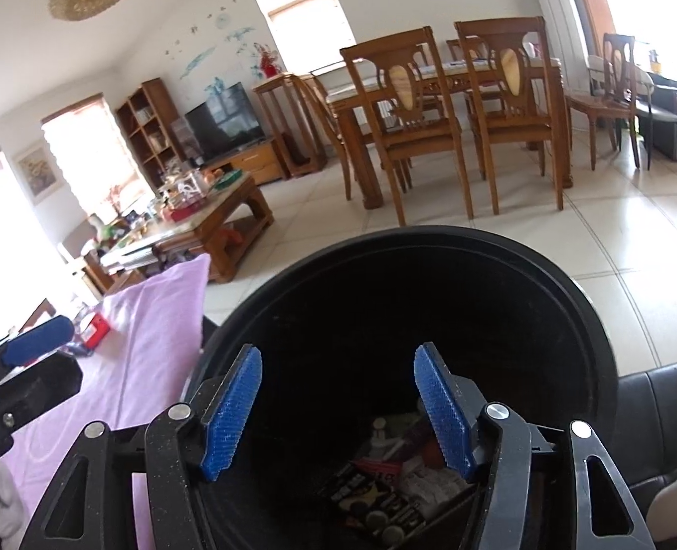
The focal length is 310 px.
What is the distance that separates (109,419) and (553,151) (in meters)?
1.848

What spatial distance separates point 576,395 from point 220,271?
1.910m

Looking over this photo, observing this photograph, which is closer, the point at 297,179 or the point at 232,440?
the point at 232,440

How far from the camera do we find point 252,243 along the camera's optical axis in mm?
2230

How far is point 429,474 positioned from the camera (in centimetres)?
30.2

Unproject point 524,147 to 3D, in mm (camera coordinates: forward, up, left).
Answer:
(2033, 1042, -1516)

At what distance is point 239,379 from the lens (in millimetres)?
96

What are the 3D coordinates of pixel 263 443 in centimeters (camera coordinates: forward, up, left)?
(24.3, -15.1, 6.7)

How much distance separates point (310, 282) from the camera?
26.9cm

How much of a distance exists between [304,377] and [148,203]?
2648mm

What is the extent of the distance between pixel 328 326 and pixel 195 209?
1828 millimetres

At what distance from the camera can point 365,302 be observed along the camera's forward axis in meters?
0.287

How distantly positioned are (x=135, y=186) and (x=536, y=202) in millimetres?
4550

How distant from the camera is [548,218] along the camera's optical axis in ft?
4.355

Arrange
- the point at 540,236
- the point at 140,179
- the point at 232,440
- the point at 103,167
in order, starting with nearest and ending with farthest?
the point at 232,440 < the point at 540,236 < the point at 103,167 < the point at 140,179

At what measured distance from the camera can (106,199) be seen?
3079mm

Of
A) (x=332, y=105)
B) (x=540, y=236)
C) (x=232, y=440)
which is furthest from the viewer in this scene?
(x=332, y=105)

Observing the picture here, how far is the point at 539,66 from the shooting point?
3.184 feet

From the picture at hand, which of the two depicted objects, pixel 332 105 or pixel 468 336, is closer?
pixel 468 336

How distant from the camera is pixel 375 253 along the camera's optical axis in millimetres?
263

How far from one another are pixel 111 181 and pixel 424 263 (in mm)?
4447

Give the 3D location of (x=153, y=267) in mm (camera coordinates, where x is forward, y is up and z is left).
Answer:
(2175, 63, 1494)

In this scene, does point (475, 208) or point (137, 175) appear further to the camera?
point (137, 175)
